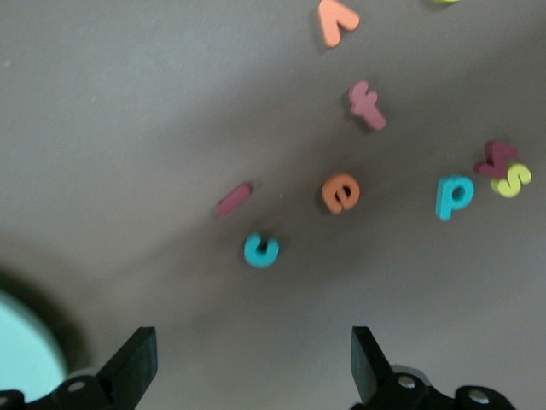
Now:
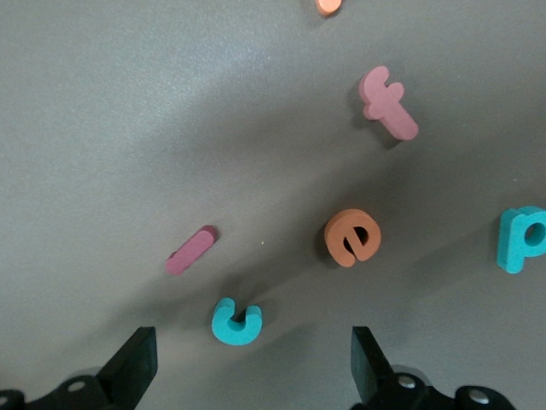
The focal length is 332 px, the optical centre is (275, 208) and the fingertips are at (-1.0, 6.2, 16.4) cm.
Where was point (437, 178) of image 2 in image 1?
[397, 155]
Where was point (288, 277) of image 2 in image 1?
[297, 219]
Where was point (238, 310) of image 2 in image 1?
[262, 241]
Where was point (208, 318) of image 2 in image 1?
[242, 246]
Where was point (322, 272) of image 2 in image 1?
[320, 216]
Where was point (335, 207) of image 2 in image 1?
[330, 172]
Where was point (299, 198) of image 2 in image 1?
[306, 165]
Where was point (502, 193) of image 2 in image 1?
[439, 165]
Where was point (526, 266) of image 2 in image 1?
[453, 216]
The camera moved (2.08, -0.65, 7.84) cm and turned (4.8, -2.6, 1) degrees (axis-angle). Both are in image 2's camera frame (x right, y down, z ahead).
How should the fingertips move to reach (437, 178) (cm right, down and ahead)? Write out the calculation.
Match in image 1: (397, 155)
Lens distortion: small
With the camera's turn undone = (397, 155) rotated by (-4.8, 2.6, -1) degrees = (412, 180)
Parallax in x = 412 − 437 = -25 px
Pixels from centre = 412 − 275 = 137 px
Depth = (focal length × move right − pixels from centre × move ahead) ÷ parallax = (332 × 2.08 − 137 × 7.84) ÷ (-25) = (690.56 − 1074.08) ÷ (-25) = -383.52 ÷ (-25) = 15.3 cm
Right of the camera = (x − centre x) × depth ÷ focal length = (437 − 275) × 15.3 ÷ 332 = 7.5 cm
Down from the camera = (y − centre y) × depth ÷ focal length = (178 − 208) × 15.3 ÷ 332 = -1.4 cm
Offset = (right, down, depth) − fingertips = (7.5, -1.4, 15.3) − (-1.0, 6.2, 16.4) = (8.5, -7.6, -1.1) cm
Would closing now pinch that exact spot? no
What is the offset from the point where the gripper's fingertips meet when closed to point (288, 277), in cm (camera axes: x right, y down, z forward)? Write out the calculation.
Match in image 1: (297, 219)
Lens distortion: small
With the camera's turn undone = (297, 219) rotated by (-4.8, 2.6, -1) degrees = (313, 247)
Parallax in y = 247 − 277 = -30 px
Pixels from centre = 247 − 208 = 39 px
Depth = (focal length × move down − pixels from centre × move ahead) ÷ parallax = (332 × (-0.65) − 39 × 7.84) ÷ (-30) = (-215.8 − 305.76) ÷ (-30) = -521.56 ÷ (-30) = 17.4 cm
Right of the camera = (x − centre x) × depth ÷ focal length = (288 − 275) × 17.4 ÷ 332 = 0.7 cm
Down from the camera = (y − centre y) × depth ÷ focal length = (277 − 208) × 17.4 ÷ 332 = 3.6 cm
Offset = (right, down, depth) − fingertips = (0.7, 3.6, 17.4) − (-1.0, 6.2, 16.4) = (1.7, -2.6, 1.0) cm
Would closing now pinch that exact spot? no
